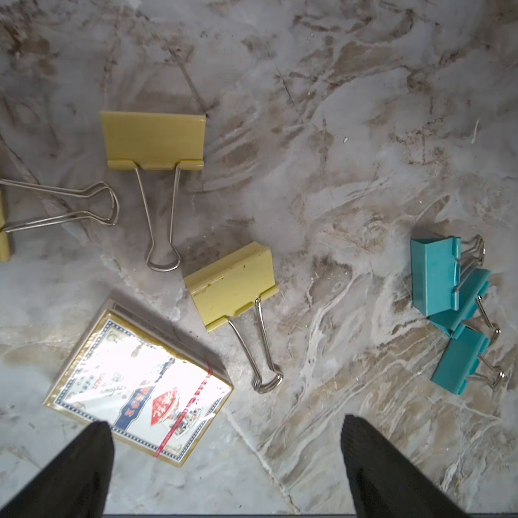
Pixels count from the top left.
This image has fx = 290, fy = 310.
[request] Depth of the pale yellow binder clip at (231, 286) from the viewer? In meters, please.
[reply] 0.167 m
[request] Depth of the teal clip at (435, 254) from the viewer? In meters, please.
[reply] 0.201 m
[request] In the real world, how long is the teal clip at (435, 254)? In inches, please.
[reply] 2.0 in
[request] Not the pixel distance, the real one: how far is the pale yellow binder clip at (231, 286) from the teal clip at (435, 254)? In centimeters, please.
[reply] 14.8 cm
